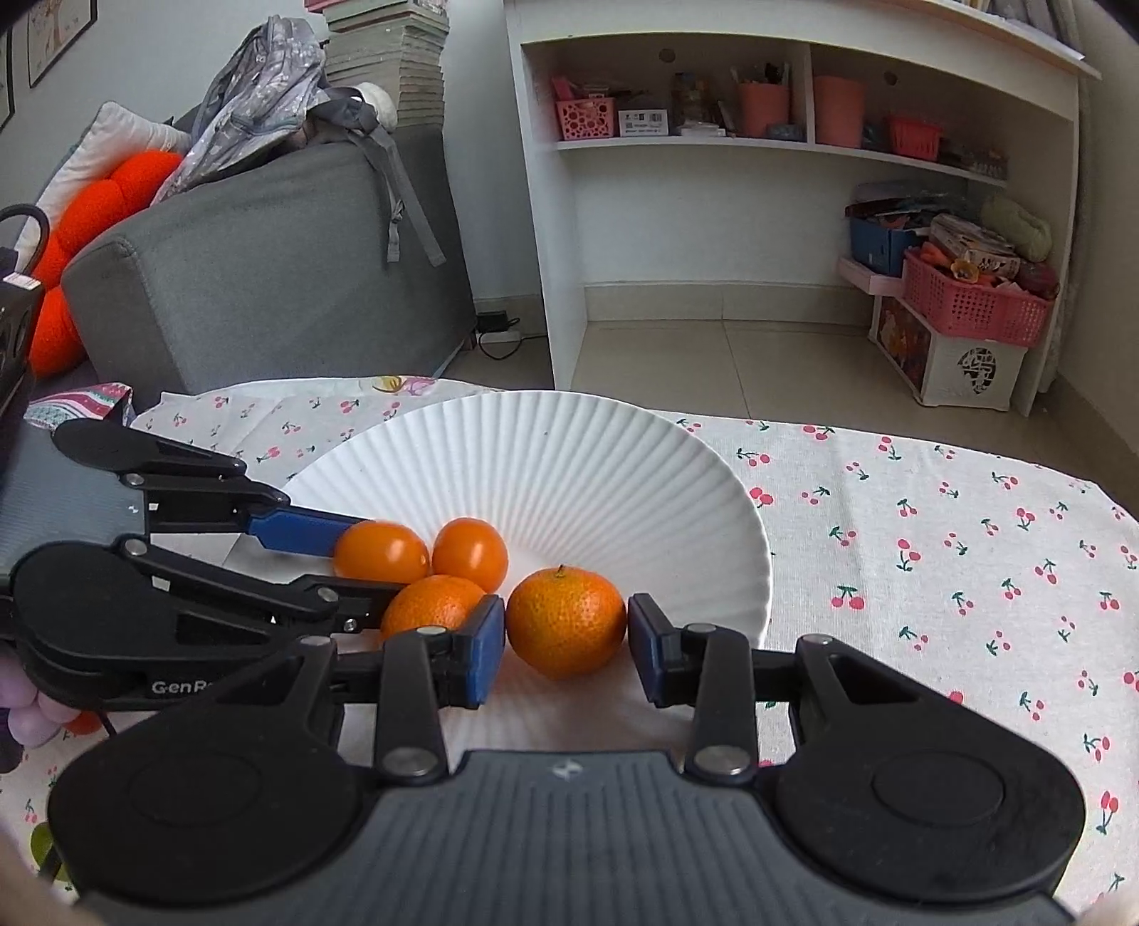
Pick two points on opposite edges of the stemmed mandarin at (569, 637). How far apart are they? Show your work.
Actual span ≈ 3.1 cm
Edges: (557, 568), (576, 676)
Span in the image = √((576 - 557)² + (676 - 568)²) = 110 px
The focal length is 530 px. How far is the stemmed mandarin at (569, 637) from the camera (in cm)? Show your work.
Depth = focal length · actual span / span in the image = 530 · 3.1 / 110 = 14.9 cm
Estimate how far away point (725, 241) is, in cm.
107.5
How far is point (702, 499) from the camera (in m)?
0.192
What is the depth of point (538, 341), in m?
1.166
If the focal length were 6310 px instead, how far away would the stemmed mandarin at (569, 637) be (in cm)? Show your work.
Depth = focal length · actual span / span in the image = 6310 · 3.1 / 110 = 177.8 cm
